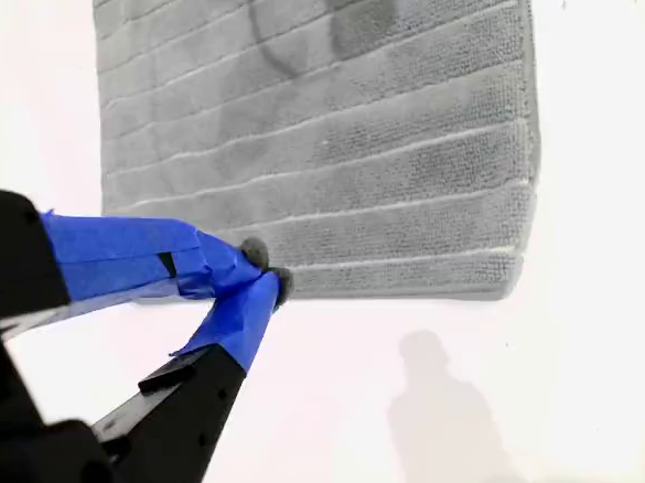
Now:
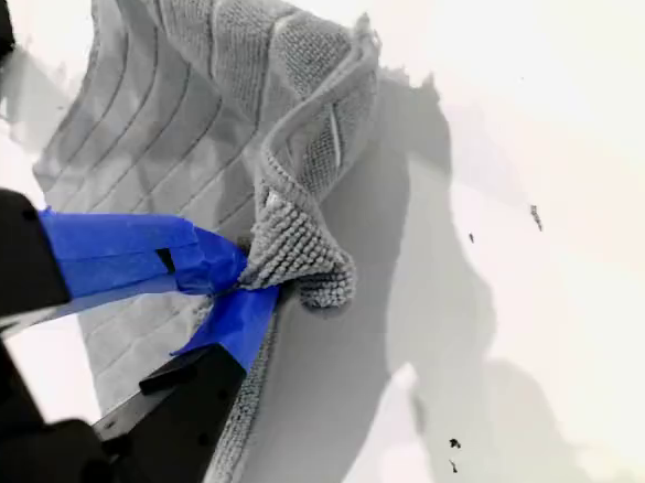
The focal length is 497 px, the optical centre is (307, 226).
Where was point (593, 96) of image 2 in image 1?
out of view
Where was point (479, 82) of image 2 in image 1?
out of view
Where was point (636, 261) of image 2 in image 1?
out of view
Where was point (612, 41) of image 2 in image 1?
out of view
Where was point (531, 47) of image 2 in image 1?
out of view
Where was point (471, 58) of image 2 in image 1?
out of view
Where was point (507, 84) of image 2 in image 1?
out of view
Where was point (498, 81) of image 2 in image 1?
out of view
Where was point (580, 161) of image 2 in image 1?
out of view
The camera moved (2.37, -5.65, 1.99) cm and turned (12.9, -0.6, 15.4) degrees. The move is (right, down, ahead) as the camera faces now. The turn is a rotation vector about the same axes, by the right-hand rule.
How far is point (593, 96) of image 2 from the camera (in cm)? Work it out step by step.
In image 1: out of view, so can't triangulate
Estimated depth ≈ 15.0 cm
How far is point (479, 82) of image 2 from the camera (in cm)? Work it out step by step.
In image 1: out of view, so can't triangulate
Estimated depth ≈ 17.2 cm
